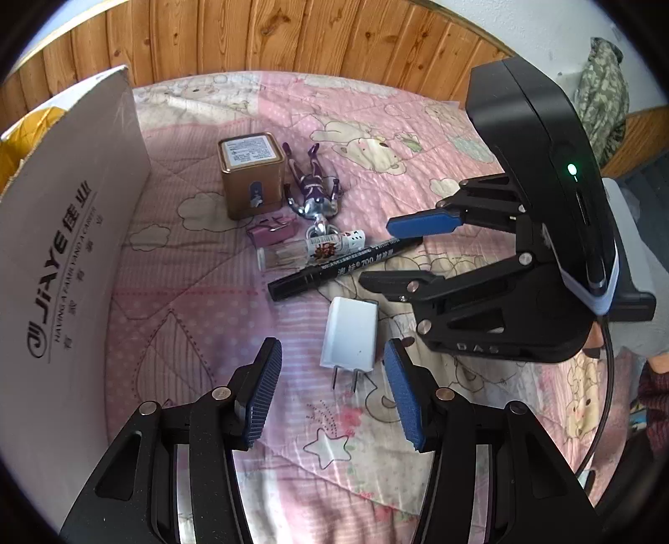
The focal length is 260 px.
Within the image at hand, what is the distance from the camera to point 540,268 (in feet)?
0.278

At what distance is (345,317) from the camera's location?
0.503 ft

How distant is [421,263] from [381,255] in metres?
0.042

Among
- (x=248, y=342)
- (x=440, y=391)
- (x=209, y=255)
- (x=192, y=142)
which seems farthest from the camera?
(x=192, y=142)

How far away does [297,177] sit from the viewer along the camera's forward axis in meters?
0.219

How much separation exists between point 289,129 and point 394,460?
0.330m

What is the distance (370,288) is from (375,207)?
9.2cm

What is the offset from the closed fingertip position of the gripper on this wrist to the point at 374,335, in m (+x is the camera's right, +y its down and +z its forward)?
(0.026, 0.000, 0.021)

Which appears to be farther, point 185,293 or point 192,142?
point 192,142

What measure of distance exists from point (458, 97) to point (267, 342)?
0.664 metres

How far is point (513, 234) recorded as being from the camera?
10.52 inches

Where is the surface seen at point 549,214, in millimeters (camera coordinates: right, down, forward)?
(66, -19, 56)

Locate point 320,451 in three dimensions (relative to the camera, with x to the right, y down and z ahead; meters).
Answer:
(-0.006, 0.103, 0.129)

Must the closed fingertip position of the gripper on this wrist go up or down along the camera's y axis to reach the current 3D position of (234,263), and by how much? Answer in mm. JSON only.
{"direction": "up", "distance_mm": 45}

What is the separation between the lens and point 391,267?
20.1cm

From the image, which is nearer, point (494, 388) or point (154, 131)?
point (494, 388)

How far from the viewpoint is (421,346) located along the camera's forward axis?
17.3 centimetres

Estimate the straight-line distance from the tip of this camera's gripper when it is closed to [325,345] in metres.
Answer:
0.016

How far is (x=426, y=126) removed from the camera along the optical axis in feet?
1.156

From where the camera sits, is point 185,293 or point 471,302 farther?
point 185,293

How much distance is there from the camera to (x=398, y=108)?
1.199 feet

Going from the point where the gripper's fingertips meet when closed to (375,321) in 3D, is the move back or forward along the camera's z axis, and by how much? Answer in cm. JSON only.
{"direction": "forward", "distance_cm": 2.6}

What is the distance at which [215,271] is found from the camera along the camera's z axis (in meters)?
0.169

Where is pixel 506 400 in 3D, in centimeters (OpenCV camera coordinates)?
(14.8, 10.4, 16.3)

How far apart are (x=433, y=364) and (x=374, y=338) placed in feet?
0.189

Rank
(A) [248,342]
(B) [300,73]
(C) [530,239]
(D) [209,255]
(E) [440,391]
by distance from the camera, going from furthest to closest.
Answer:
(B) [300,73]
(D) [209,255]
(A) [248,342]
(C) [530,239]
(E) [440,391]

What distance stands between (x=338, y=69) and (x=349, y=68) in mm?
23
